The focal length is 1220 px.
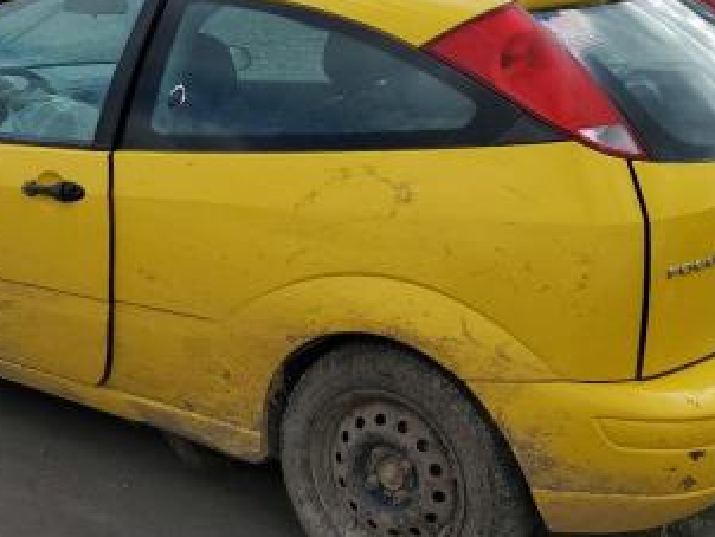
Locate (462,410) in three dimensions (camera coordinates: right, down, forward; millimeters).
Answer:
(250, 340, 2945)

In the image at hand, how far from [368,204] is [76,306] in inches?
42.1

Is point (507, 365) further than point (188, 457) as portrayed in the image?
No

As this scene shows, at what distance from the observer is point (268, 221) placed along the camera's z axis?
3.10 meters

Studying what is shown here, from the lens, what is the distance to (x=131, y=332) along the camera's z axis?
3.46 metres

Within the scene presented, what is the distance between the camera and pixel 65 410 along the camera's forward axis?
4.32 metres

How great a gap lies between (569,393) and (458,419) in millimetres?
304

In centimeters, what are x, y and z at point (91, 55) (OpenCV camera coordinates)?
(-81, -65, 367)

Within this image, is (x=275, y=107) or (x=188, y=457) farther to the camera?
(x=188, y=457)

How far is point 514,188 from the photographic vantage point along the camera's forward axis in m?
2.78

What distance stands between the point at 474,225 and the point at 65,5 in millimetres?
1672

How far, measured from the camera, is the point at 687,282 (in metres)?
2.80

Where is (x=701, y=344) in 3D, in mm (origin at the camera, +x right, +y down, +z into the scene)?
(792, 175, 2880)

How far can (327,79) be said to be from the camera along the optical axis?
3115 millimetres

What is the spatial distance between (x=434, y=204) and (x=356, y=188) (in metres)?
0.22

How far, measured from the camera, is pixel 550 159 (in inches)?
109

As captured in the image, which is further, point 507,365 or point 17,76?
point 17,76

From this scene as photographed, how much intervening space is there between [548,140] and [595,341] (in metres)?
0.46

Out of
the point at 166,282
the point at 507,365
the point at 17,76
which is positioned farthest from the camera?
the point at 17,76

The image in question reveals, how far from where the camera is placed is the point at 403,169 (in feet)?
9.58

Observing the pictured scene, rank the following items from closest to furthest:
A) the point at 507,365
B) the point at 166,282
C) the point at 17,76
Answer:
the point at 507,365 → the point at 166,282 → the point at 17,76

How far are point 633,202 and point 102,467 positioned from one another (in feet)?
6.63

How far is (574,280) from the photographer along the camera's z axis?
2.72 m
